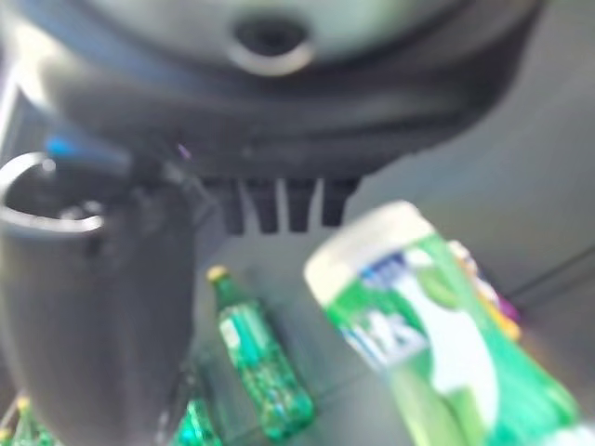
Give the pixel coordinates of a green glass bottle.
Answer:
(261, 366)

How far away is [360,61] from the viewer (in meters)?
0.043

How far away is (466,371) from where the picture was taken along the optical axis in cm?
7.8

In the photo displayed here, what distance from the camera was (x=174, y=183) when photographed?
0.062 meters

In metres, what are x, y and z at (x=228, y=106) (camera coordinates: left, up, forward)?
(0.012, 0.022, 0.048)

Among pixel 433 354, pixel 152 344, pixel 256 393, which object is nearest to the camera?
pixel 152 344

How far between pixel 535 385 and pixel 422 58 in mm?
83

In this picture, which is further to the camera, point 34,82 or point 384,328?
point 384,328

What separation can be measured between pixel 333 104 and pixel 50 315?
0.203ft

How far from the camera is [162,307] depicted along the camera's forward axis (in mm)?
61

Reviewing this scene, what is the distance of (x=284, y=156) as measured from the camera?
0.058 metres

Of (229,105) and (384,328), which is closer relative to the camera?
(229,105)

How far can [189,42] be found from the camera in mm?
41

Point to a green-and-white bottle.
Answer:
(437,325)

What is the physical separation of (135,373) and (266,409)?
306 millimetres

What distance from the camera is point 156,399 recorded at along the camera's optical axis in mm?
68

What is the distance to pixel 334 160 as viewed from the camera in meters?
0.059

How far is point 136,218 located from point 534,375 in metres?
0.103

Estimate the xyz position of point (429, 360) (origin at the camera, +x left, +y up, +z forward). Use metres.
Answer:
(-0.039, -0.038, 0.083)
